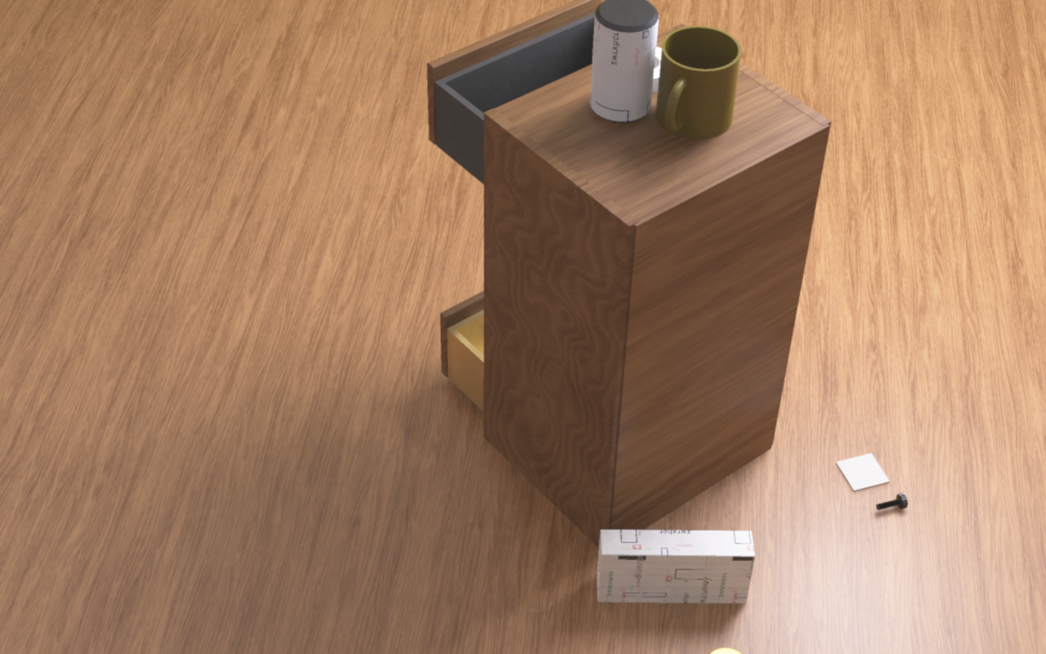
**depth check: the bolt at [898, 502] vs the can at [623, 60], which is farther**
The bolt, by depth.

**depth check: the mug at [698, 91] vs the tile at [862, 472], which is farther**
The tile, by depth.

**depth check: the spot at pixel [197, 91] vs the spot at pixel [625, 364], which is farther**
The spot at pixel [197, 91], by depth.

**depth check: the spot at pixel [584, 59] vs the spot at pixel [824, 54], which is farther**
The spot at pixel [824, 54], by depth.

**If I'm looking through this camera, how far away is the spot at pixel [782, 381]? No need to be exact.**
The camera is 7 feet from the spot at pixel [782, 381].

